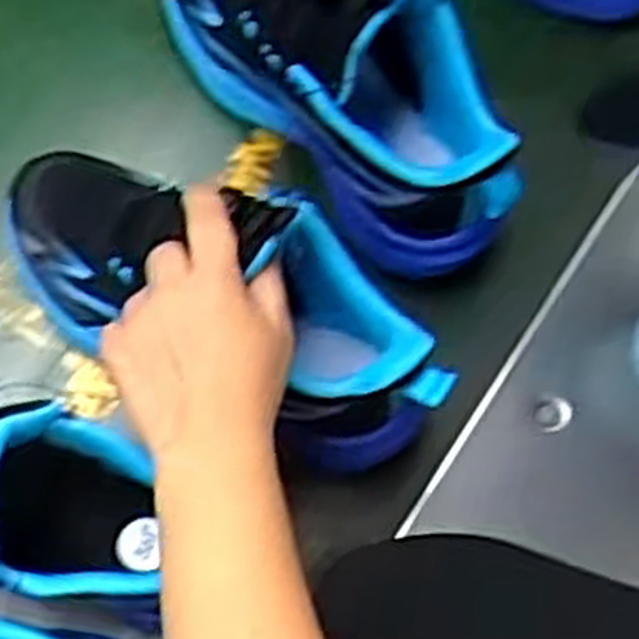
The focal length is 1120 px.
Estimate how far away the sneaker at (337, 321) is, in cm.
55.2
